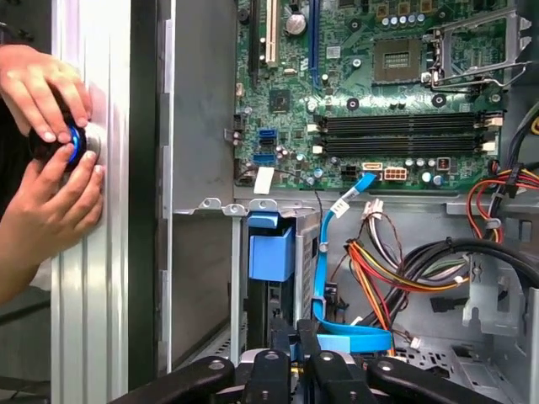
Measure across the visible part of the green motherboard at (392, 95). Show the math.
Real size ~ 24.3 cm
Edge pixels: (236, 95), (503, 95)
Size in pixels = 503 - 236 = 267 px
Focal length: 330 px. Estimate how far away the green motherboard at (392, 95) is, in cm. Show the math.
Depth = focal length * real size / size in pixels = 330 * 24.3 / 267 = 30.0 cm
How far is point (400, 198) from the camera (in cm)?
31.6
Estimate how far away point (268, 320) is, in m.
0.20
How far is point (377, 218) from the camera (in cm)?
31.0
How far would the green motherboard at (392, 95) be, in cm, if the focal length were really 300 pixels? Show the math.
Depth = focal length * real size / size in pixels = 300 * 24.3 / 267 = 27.3 cm
